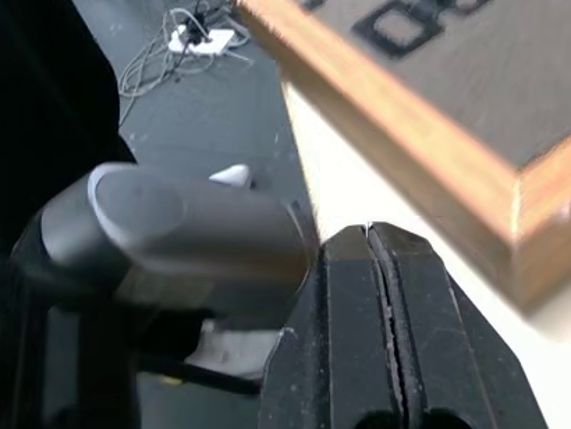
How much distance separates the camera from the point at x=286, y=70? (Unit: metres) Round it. Around 0.19 m.
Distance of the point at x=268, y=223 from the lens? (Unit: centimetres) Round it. Around 39 cm.
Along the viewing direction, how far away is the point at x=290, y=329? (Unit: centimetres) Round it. 7 cm, roughly.
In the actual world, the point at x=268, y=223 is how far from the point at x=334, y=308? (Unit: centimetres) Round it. Around 32 cm.
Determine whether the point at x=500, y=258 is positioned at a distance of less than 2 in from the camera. no
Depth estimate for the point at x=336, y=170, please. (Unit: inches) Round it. Around 7 in.
